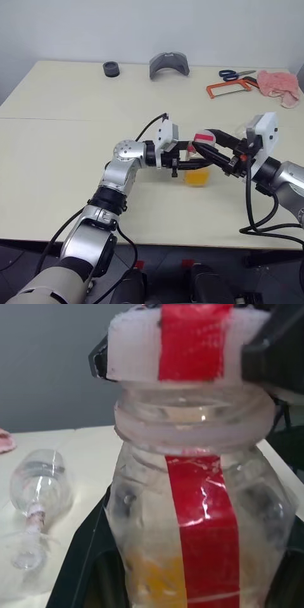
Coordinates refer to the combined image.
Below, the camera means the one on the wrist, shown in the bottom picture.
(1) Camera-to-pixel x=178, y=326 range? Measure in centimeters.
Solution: approximately 5.4 centimeters
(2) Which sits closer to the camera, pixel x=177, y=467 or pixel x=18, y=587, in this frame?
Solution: pixel x=177, y=467
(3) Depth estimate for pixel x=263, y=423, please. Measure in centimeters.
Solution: approximately 5.9 centimeters
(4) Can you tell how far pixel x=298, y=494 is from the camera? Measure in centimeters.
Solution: approximately 31.7 centimeters
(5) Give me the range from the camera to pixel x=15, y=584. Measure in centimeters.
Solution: approximately 22.8 centimeters
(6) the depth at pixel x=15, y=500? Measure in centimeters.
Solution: approximately 29.2 centimeters
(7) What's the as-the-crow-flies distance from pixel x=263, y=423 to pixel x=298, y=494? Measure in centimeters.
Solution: approximately 31.1 centimeters
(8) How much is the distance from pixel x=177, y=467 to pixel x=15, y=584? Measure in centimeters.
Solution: approximately 24.3 centimeters
